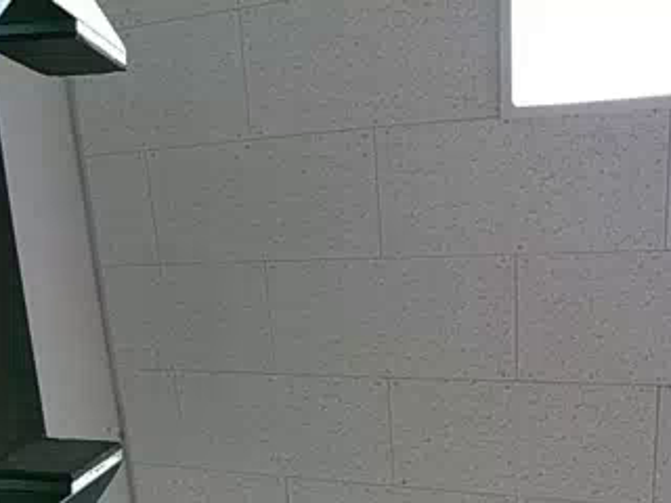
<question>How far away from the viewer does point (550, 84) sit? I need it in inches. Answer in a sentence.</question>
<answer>Point (550, 84) sits about 35.9 inches away.</answer>
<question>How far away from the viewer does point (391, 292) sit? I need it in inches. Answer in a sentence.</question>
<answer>Point (391, 292) sits about 41.7 inches away.</answer>
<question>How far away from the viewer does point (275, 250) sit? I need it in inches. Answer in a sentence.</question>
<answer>Point (275, 250) sits about 43.9 inches away.</answer>
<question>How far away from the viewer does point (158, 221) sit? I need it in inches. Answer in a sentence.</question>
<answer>Point (158, 221) sits about 46.6 inches away.</answer>
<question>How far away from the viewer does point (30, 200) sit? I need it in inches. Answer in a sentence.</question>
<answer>Point (30, 200) sits about 42.1 inches away.</answer>
